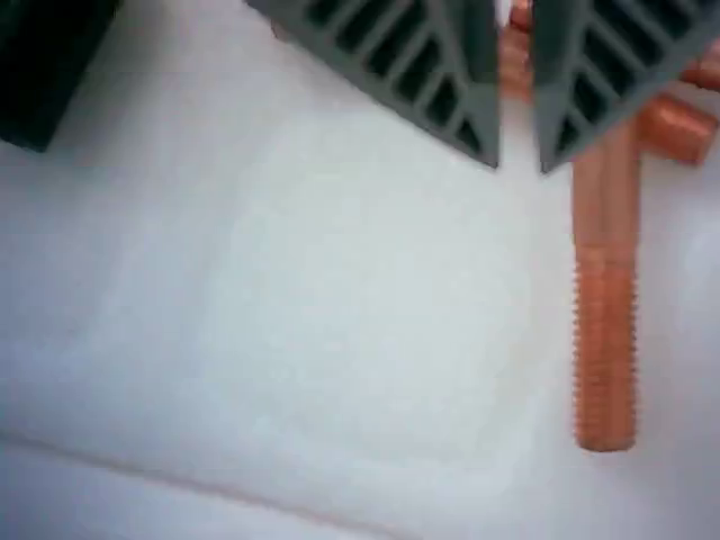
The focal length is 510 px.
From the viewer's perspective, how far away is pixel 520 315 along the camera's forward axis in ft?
0.653

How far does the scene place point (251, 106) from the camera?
18.8 centimetres

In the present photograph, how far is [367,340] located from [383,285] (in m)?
0.023

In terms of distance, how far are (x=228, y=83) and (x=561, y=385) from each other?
173 mm

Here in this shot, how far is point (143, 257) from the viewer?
0.632 feet

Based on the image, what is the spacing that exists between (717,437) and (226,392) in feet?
0.650

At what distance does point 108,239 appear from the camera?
0.628 ft

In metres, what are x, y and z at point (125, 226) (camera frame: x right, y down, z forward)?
(-0.088, -0.016, 0.191)

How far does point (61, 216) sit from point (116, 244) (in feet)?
0.073

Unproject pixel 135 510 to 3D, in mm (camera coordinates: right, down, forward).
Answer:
(-91, 98, 208)

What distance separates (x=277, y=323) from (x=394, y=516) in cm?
9.4

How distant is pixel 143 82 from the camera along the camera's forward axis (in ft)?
0.614

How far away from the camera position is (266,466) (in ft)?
0.678

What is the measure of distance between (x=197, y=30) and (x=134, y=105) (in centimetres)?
3.6

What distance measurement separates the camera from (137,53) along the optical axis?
18.6 centimetres

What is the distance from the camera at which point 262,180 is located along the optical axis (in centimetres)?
19.2

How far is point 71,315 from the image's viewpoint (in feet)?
0.643

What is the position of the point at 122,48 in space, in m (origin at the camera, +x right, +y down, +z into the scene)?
(-0.086, -0.080, 0.185)
